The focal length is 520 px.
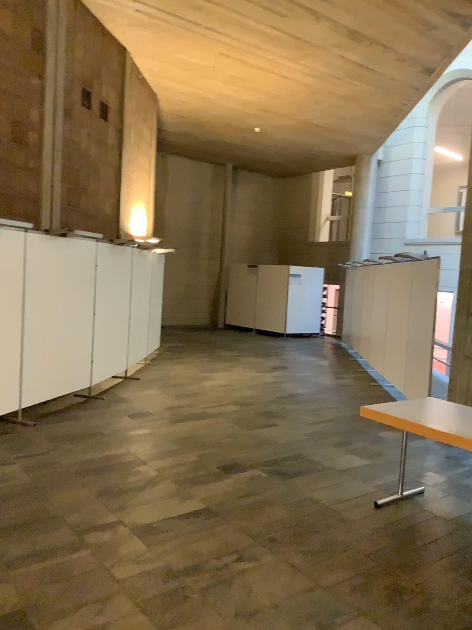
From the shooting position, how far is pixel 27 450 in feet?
14.6

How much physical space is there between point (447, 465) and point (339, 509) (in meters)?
1.50

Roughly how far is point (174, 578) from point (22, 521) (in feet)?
3.72

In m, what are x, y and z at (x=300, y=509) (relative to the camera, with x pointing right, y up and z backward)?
(0.45, -1.41, -3.65)

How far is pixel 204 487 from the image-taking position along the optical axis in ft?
12.9

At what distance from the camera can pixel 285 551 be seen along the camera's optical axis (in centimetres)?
310

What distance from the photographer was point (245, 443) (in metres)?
4.95

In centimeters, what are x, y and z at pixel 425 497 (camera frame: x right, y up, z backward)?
(146, -145, -400)

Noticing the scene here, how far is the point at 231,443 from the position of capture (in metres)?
4.93

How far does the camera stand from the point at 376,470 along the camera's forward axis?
4.43 m

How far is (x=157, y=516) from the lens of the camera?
344 centimetres

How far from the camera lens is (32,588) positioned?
2.61 m

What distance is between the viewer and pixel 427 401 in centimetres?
412

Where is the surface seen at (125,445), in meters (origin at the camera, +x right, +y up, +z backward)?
(-0.99, -1.24, -4.72)

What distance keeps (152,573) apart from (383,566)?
132 centimetres
